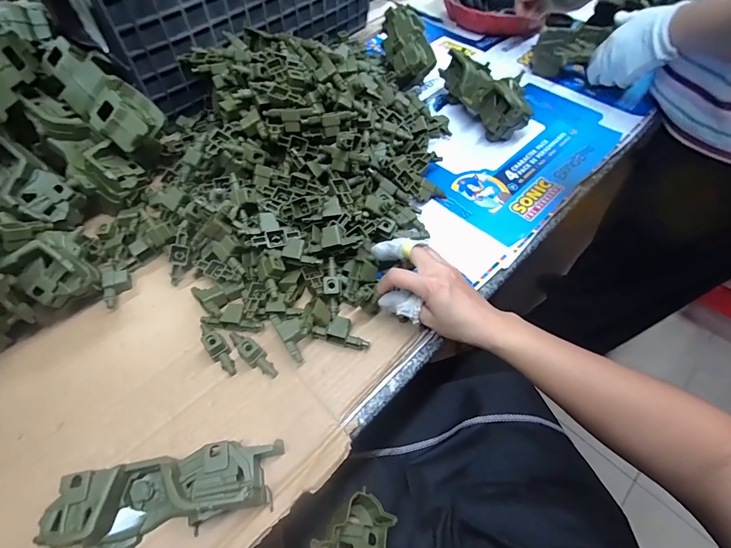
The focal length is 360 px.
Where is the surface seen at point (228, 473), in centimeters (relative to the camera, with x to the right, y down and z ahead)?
(-11.4, 16.6, 29.6)

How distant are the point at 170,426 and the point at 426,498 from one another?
31.2cm

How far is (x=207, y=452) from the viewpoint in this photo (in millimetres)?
304

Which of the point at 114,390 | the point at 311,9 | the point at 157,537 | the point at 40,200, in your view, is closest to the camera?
the point at 157,537

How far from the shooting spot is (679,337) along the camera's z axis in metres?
1.26

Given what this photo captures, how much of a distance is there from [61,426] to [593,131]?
2.597ft

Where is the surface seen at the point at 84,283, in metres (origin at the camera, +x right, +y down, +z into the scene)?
(-0.294, 0.010, 0.377)

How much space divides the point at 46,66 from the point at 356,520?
0.65m

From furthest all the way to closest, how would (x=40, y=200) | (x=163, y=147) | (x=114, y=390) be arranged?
(x=163, y=147), (x=40, y=200), (x=114, y=390)

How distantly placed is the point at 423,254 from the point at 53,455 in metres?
0.39

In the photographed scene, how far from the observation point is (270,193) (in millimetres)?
439

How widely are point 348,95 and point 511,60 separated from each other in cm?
44.0

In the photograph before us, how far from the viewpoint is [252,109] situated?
0.46 meters

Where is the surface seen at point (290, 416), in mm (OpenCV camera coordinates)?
(-73, 138, 345)

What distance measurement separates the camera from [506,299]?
164.7cm

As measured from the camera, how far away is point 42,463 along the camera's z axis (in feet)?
1.04

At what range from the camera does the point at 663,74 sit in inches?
22.21

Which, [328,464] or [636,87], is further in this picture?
[636,87]

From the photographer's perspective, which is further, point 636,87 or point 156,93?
point 636,87

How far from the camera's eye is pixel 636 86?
0.64 meters

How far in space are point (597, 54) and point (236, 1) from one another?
55.6cm

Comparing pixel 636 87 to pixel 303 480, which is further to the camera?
pixel 636 87

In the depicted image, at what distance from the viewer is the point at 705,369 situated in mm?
1255
